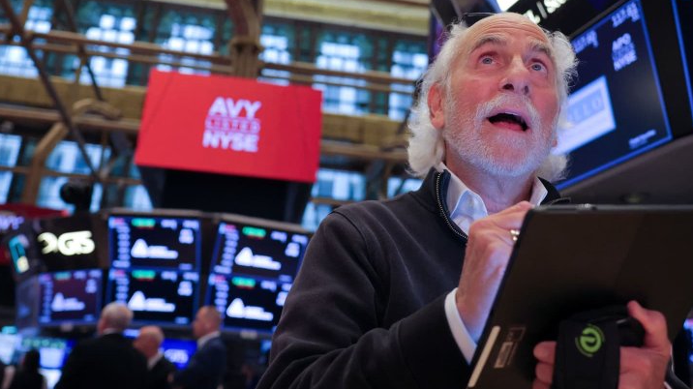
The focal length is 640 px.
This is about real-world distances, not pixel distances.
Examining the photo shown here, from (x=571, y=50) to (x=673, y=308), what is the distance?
1078 mm

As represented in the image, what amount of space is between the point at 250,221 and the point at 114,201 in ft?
31.1

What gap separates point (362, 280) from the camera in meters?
1.06

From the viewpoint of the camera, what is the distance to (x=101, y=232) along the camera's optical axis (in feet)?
18.6

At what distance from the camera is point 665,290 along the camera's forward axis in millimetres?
902

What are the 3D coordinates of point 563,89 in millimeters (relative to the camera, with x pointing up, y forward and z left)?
(277, 1713, -574)

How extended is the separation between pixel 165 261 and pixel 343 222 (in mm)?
4643

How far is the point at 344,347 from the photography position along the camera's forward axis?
3.14 ft

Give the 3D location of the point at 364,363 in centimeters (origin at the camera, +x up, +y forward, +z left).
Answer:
(-22, 83, -2)

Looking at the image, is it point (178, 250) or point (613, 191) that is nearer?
point (613, 191)

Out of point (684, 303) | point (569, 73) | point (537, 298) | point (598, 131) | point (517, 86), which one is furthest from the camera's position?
point (598, 131)

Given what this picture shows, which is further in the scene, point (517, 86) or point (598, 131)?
point (598, 131)

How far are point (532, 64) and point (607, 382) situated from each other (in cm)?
88

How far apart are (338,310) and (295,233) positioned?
4609 millimetres

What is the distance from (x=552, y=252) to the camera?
76 centimetres

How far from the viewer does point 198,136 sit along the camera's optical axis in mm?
5537

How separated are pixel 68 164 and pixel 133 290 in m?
9.42

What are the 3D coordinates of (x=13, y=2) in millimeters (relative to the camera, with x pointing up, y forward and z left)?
(4409, 14553, 7653)

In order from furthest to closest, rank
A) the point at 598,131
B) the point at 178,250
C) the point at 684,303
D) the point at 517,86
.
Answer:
the point at 178,250 → the point at 598,131 → the point at 517,86 → the point at 684,303

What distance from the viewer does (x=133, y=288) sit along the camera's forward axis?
5633mm

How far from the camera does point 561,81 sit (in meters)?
1.67

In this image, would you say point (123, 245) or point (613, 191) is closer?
point (613, 191)

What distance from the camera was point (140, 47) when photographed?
726 cm
